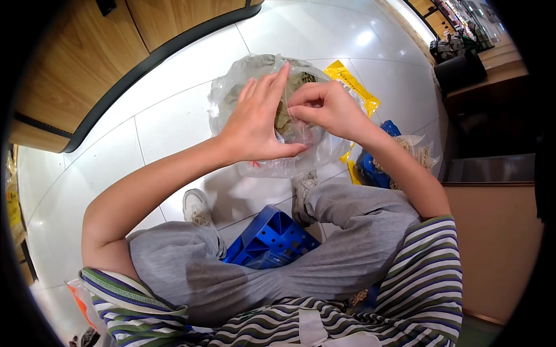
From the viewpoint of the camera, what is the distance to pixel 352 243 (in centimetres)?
33.1

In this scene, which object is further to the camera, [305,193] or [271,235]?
[305,193]

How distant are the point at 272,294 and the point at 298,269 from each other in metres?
0.093

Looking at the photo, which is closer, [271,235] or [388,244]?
[388,244]

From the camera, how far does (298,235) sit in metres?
0.575

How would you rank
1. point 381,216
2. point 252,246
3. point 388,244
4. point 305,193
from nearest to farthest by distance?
point 388,244, point 381,216, point 252,246, point 305,193

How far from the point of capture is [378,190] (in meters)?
0.355

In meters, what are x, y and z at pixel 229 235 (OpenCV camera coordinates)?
(-0.192, 0.229, 0.663)

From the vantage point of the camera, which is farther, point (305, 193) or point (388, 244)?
point (305, 193)

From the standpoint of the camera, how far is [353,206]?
38.7 cm

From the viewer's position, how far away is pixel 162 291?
15.4 cm

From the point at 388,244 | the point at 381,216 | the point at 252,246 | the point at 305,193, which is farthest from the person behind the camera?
the point at 305,193

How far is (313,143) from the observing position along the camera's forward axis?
0.568 meters

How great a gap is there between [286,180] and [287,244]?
0.844ft

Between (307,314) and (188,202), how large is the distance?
0.516m

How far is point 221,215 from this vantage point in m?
0.649

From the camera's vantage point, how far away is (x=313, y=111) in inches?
9.07

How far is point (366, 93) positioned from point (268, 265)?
0.930m

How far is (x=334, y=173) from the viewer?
2.552 ft

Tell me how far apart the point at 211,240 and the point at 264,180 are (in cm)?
31.3

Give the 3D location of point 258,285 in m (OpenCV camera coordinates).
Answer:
(-0.043, 0.238, 0.340)

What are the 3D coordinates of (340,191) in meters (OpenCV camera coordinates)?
(0.176, 0.039, 0.480)

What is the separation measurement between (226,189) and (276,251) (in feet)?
0.963
